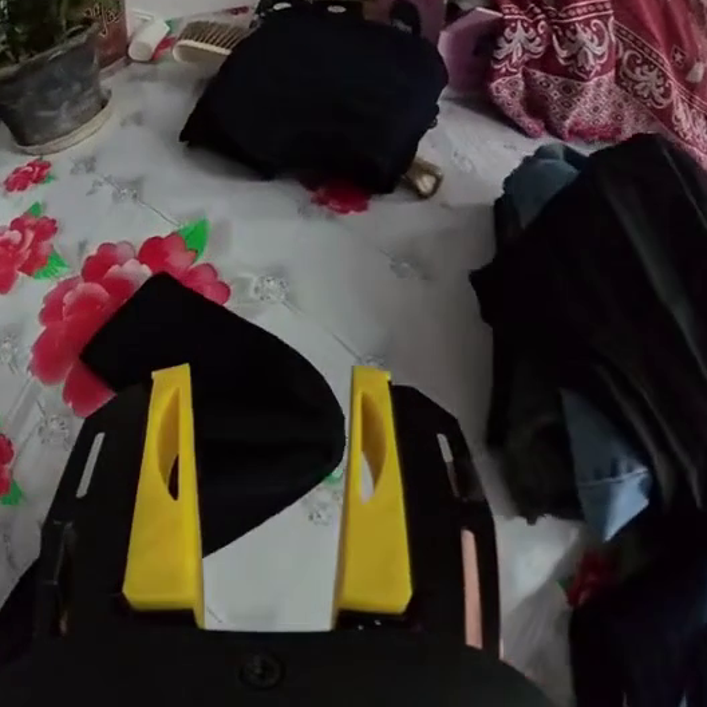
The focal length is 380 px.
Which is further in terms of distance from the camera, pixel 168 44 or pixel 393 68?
pixel 168 44

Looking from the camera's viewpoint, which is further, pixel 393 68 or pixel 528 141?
pixel 528 141

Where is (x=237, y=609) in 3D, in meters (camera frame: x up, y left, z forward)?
(-0.196, 0.078, 0.237)

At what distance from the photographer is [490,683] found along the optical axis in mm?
43

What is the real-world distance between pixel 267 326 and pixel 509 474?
0.864ft

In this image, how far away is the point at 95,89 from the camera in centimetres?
42.0

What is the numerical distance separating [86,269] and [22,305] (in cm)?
8.7

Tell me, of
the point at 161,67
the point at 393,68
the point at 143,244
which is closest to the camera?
the point at 143,244

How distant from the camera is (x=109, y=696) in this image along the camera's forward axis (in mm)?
30

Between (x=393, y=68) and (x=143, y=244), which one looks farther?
(x=393, y=68)

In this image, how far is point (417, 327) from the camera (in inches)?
14.92

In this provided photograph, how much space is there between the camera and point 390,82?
0.436m

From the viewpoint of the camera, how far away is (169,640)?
4.0cm

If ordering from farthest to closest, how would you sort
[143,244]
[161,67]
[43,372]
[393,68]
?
[161,67]
[393,68]
[143,244]
[43,372]

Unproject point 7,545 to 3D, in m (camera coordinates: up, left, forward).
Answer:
(-0.167, 0.286, 0.201)

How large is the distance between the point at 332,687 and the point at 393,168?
1.533ft

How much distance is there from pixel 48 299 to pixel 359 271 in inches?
13.49

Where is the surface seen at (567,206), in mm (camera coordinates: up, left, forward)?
(116, -177, 277)

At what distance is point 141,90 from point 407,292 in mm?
623

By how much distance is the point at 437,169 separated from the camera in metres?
0.444

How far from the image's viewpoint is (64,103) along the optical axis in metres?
0.384

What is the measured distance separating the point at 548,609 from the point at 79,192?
723mm

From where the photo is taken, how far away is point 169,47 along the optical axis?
0.631m
